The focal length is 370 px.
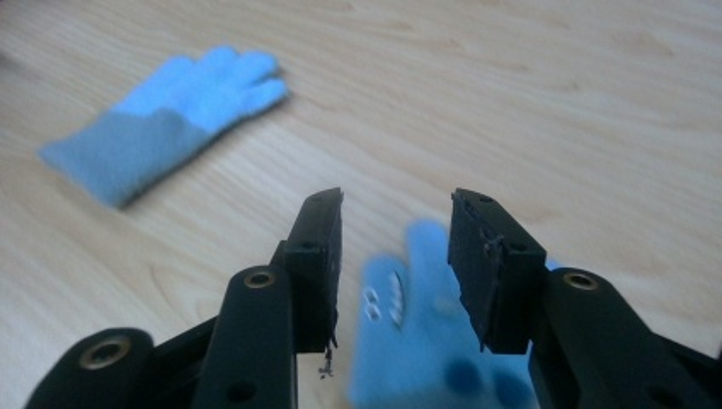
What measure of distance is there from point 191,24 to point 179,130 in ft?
0.390

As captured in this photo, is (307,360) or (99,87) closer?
(307,360)

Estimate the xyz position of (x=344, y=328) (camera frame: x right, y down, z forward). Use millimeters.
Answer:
(-7, 53, 159)

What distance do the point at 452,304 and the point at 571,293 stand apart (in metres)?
0.089

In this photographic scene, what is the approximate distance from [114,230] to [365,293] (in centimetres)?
13.1

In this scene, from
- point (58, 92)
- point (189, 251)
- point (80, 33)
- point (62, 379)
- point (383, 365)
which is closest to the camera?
point (62, 379)

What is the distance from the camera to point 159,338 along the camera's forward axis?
6.23 inches

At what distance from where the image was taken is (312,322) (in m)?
0.077

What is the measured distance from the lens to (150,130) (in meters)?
0.196

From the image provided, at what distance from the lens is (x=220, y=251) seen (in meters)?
0.178

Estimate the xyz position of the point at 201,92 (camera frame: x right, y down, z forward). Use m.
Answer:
(-0.092, -0.064, 0.213)

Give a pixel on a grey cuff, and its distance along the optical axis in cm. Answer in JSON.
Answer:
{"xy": [120, 155], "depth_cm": 18.8}

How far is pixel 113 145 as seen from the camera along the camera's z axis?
191 mm

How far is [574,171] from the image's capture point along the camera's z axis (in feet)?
0.652

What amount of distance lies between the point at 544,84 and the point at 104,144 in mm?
256

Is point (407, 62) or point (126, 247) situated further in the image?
point (407, 62)

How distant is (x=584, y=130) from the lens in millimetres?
213

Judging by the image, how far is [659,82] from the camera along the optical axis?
0.760 ft
